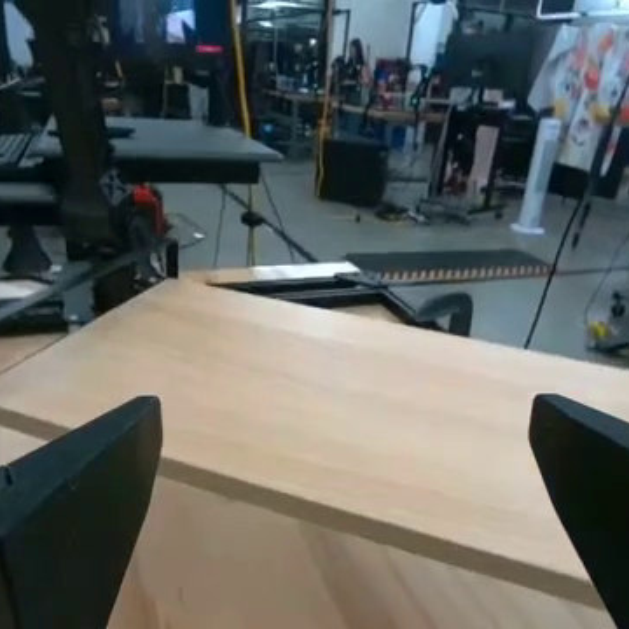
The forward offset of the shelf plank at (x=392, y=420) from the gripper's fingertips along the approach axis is 6 in.
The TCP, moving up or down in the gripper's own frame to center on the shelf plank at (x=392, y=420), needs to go 4 in down.
